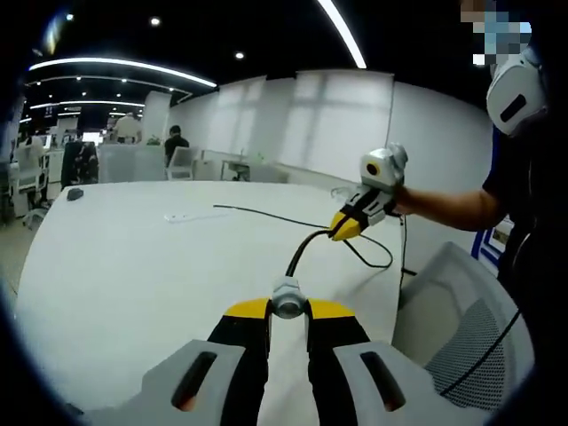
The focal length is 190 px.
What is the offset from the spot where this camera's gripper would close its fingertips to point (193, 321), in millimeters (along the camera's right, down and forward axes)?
(-125, 79, 77)

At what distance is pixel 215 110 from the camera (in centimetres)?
382.0

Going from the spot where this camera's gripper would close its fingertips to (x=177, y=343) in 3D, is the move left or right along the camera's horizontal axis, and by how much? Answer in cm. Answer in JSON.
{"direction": "left", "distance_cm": 13.0}

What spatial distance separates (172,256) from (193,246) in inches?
2.52

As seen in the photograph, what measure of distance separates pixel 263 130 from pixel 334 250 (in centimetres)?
315.5

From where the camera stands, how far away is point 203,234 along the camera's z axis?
0.44 meters

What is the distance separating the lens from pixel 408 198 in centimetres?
30.9

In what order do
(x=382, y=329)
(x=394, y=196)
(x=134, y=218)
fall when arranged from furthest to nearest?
(x=134, y=218) > (x=394, y=196) > (x=382, y=329)

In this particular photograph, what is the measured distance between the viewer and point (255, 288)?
29.6cm

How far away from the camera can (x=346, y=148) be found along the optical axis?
8.005 ft

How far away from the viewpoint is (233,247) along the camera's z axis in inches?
16.56

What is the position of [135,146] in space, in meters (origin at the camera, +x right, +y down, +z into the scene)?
(-0.893, -0.403, 0.787)

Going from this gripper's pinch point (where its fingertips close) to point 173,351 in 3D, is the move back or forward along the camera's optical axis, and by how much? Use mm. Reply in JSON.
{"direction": "forward", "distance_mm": 23}

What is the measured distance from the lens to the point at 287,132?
9.534ft

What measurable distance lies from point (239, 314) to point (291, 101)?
335.4cm

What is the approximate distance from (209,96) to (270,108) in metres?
2.30

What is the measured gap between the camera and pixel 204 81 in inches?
127.87

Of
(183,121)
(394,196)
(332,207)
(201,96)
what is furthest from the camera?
(183,121)

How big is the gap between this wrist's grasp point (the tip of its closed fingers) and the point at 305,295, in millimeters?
213

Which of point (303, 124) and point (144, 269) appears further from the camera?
point (303, 124)

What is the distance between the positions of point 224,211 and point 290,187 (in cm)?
113.4

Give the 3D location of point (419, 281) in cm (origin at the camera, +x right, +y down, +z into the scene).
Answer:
(30.6, 15.4, 33.5)

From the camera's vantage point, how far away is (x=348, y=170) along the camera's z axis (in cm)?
248.1

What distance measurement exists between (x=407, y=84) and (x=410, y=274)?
8.807 ft

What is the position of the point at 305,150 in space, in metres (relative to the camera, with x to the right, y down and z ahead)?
(0.294, -1.004, 2.788)

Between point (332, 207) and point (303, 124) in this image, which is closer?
point (332, 207)
